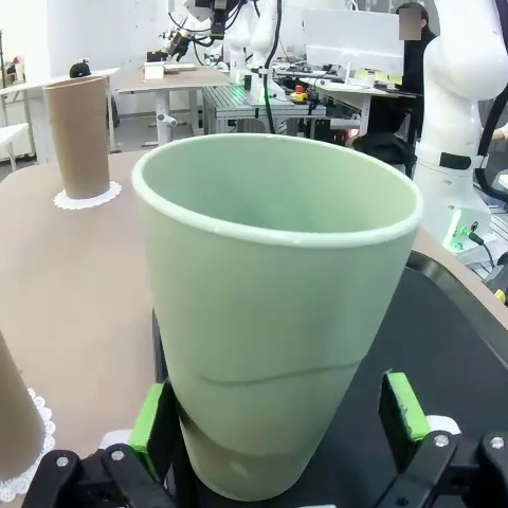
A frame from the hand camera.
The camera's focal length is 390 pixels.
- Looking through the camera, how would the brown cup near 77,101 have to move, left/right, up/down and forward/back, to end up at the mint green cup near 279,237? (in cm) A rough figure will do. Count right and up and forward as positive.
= [22, -18, -31]
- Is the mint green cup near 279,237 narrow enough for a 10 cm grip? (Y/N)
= Y
